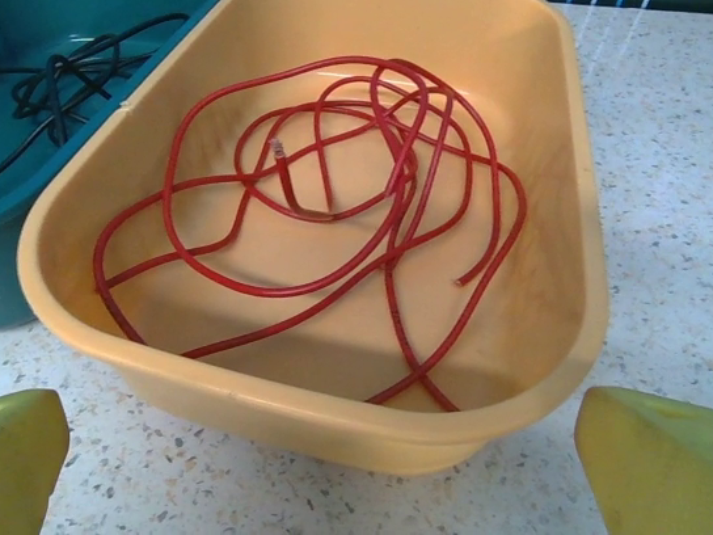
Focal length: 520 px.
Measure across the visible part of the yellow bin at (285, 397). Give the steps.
Actual size ≈ 16.3 cm
Opposite edges: (53, 182), (602, 246)
Size in the image = √((602 − 53)² + (246 − 182)²) = 553 px
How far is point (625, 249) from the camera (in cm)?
22.3
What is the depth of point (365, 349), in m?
0.188
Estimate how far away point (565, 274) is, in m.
0.145
